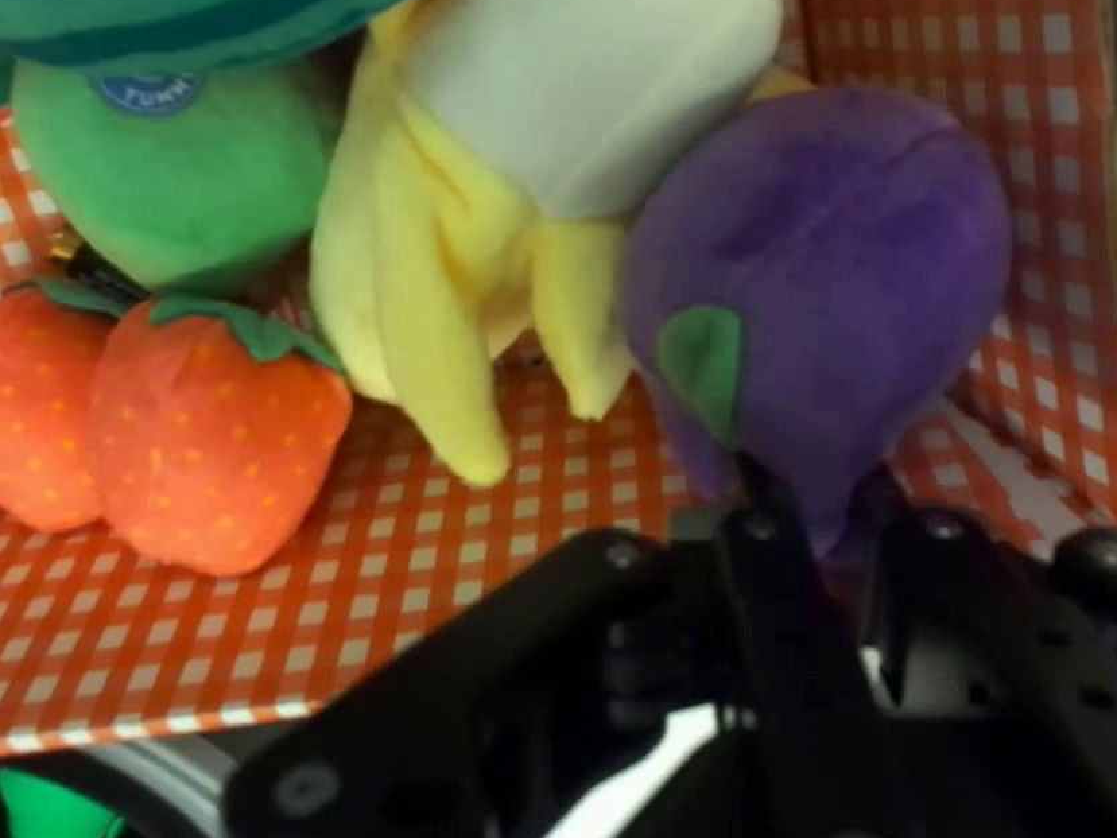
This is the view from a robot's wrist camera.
Moving your eyes upward from the bottom of the picture, which do you hit first: the red plush toy at [221, 399] or the purple plush toy at [814, 271]? Format: JSON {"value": "the red plush toy"}
A person facing the same way as the camera: which side of the purple plush toy at [814, 271] is the red plush toy at [221, 399] on for them, right or left? Format: JSON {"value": "left"}
Drawing a vertical line through the purple plush toy at [814, 271], how many of the red plush toy at [221, 399] and the purple plush toy at [814, 271] lie strictly to its left in the picture: one or none? Format: JSON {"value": "one"}
If this image were a map with north pointing down, which of the red plush toy at [221, 399] or the purple plush toy at [814, 271] would lie further north? Format: JSON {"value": "the red plush toy"}
